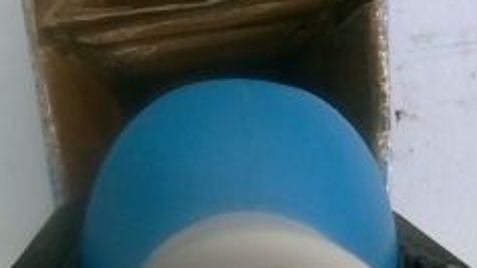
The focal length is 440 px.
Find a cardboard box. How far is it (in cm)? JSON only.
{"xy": [145, 29], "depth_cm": 16.1}
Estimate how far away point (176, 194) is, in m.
0.074
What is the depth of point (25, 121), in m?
0.312
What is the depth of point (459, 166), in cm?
28.9
